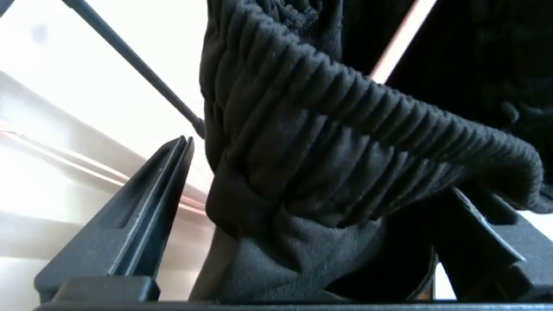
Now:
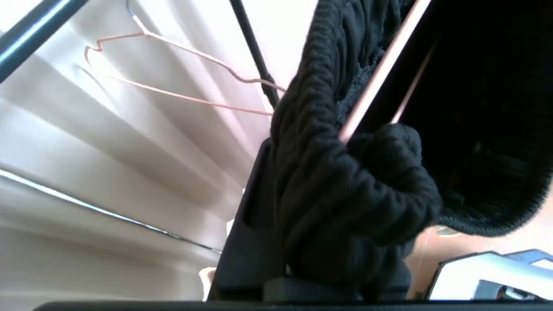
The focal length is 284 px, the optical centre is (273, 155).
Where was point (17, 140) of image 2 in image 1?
out of view
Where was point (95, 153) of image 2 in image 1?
[29, 266]
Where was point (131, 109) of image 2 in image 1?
[60, 200]
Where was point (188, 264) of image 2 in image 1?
out of view
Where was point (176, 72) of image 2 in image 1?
[102, 143]
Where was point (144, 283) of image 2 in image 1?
out of view
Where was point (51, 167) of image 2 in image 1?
out of view
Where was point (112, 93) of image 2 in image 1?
[30, 192]
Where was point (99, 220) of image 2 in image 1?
out of view
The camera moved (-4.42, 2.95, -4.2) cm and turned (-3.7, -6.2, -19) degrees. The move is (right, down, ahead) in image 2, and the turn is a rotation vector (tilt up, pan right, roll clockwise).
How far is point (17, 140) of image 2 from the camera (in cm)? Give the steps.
Same point in image 1: out of view, so can't triangulate
Depth ≈ 52.0 cm
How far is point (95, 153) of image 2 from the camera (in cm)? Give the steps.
Same point in image 1: (29, 266)
Lens distortion: small
Without the rotation = (29, 266) rotated by (3.7, 6.2, 19) degrees = (63, 166)
Parallax in x = 63 − 95 = -32 px
Pixels from centre = 63 − 273 = -210 px
Depth = (focal length × move right − pixels from centre × move ahead) / parallax = (284 × (-4.42) − (-210) × (-4.2)) / (-32) = (-1255.28 − 882) / (-32) = -2137.28 / (-32) = 66.8 cm
